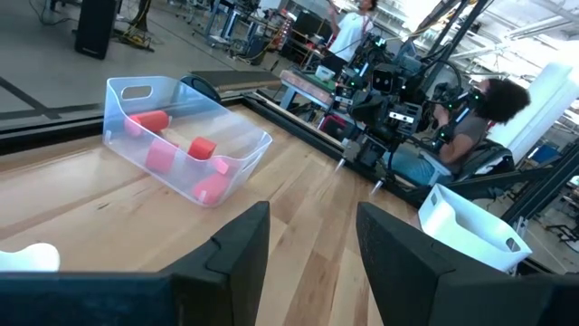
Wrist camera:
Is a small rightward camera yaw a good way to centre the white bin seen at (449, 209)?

Yes

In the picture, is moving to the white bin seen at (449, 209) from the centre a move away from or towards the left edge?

Away from

